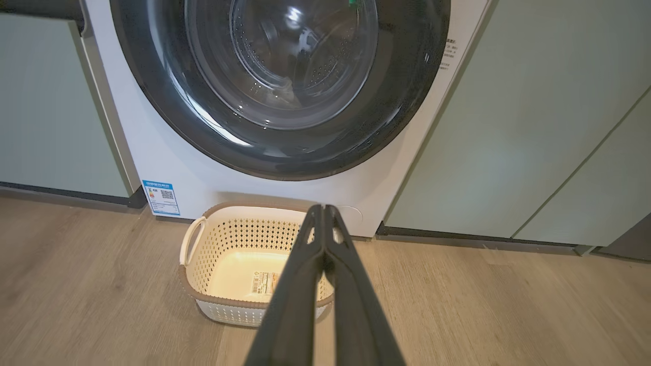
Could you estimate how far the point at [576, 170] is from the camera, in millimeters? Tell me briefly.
That's 569 mm.
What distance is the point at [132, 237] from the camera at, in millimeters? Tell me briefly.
611 mm from the camera.
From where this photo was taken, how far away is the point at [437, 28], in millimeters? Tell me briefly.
It's 334 mm away.
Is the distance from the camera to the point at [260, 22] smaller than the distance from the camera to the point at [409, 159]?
yes
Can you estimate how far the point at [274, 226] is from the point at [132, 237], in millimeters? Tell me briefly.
roughly 366 mm
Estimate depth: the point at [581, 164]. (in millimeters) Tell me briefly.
It's roughly 558 mm from the lens.
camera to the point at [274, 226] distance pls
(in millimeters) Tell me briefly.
It's roughly 592 mm from the lens.
